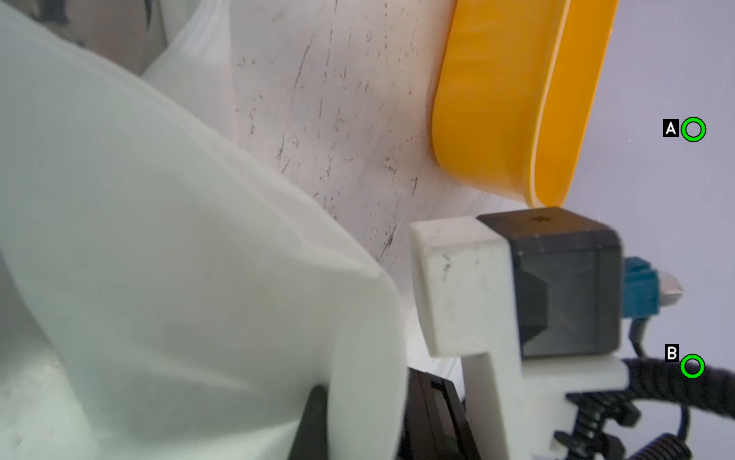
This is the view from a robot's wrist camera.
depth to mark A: 0.494 m
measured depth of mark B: 0.093 m
